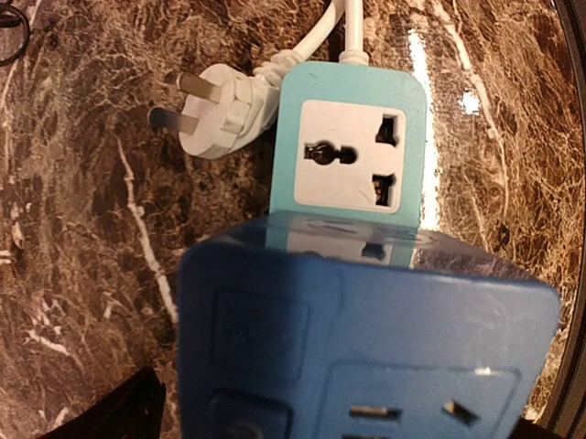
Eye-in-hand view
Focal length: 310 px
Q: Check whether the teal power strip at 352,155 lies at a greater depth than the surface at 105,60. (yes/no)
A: no
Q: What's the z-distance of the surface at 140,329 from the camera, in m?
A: Looks like 0.142 meters.
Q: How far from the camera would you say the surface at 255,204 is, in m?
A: Its depth is about 0.131 meters.
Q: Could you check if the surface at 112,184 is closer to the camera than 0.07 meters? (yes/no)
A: no
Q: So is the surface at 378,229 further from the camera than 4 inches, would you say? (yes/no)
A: no
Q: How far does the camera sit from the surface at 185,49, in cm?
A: 12.7 centimeters from the camera.
